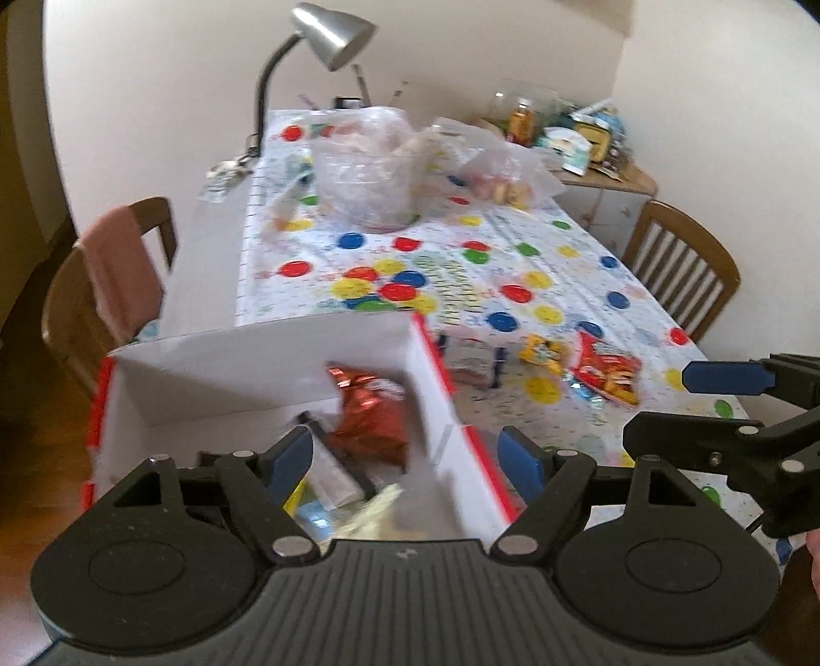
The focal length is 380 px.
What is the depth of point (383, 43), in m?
0.80
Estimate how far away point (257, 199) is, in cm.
66.3
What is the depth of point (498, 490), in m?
0.23
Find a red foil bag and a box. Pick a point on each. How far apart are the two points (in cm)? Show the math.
Red foil bag: at (371, 431), depth ≈ 31.1 cm
Box: at (231, 389), depth ≈ 32.9 cm
Gap across the image ≈ 13.6 cm
Depth gap = 32.9 - 31.1 = 1.8 cm
Straight-line distance = √(gap across the image² + depth gap²) = √(13.6² + 1.8²) = 13.7 cm
